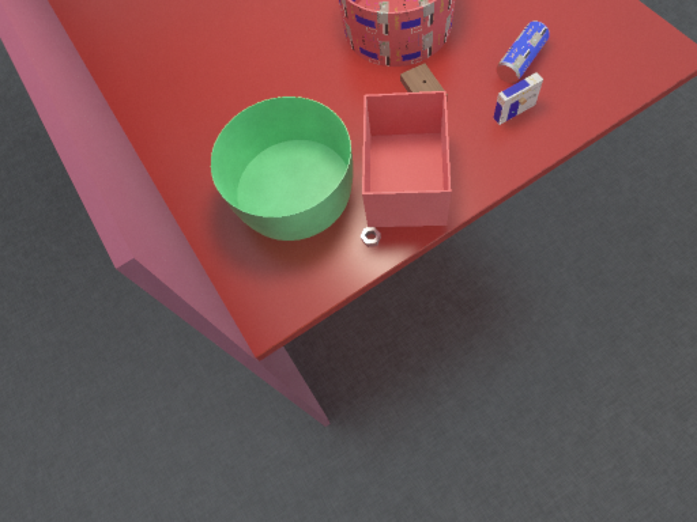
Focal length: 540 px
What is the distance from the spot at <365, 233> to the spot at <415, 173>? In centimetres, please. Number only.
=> 17
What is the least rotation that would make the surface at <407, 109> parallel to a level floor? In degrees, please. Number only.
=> 90
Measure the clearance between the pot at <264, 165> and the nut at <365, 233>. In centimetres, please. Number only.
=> 6
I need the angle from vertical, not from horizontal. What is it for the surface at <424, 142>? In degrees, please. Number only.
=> 90
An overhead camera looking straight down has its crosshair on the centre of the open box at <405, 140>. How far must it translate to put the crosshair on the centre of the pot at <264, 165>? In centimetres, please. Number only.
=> 23
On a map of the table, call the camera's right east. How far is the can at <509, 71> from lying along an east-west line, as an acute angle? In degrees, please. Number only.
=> 55
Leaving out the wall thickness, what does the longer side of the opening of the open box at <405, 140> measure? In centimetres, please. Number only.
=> 20
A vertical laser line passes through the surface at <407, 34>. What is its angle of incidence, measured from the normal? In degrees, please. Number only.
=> 88
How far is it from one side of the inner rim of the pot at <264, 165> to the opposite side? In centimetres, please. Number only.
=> 26
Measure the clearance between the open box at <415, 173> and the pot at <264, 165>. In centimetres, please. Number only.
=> 2
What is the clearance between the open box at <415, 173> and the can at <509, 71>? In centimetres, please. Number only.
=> 17
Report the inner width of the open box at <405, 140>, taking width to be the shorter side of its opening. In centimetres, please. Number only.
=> 14
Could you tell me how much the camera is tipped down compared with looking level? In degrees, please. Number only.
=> 66
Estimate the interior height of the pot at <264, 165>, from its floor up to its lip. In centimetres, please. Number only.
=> 12
